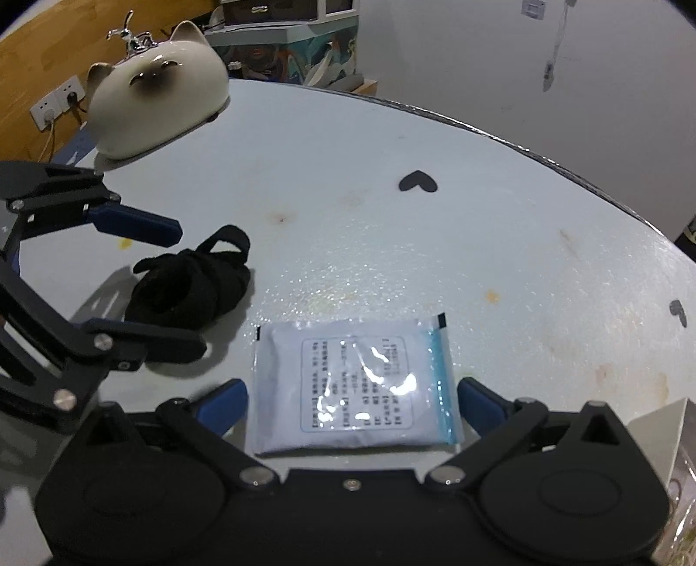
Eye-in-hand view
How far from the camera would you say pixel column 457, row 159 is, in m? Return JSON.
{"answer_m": 0.252}
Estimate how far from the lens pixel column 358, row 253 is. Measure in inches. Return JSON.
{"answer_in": 7.7}
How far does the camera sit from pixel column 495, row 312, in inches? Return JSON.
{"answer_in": 6.8}
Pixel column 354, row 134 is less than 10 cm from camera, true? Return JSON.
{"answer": false}
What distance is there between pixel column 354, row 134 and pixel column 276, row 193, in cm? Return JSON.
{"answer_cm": 10.0}
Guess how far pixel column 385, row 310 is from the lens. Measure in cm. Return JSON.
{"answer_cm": 17.5}
